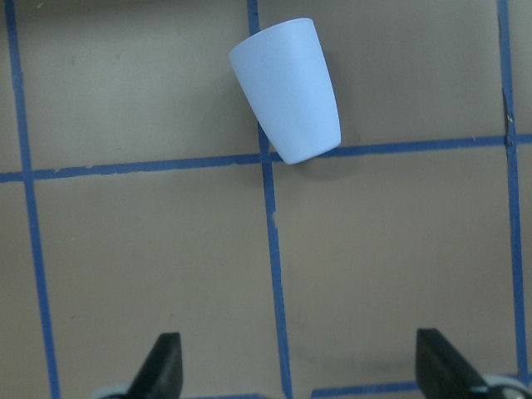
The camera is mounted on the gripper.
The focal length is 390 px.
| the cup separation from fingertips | 22 centimetres. |
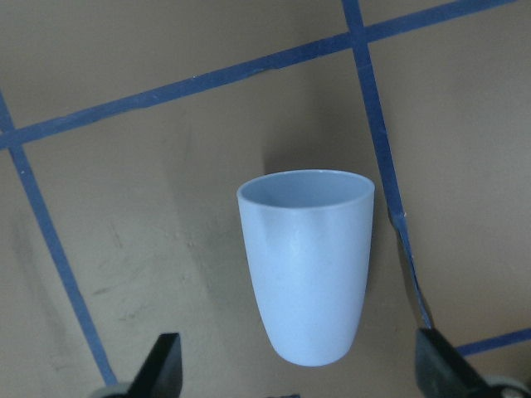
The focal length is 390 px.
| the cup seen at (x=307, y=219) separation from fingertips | 6 centimetres. |
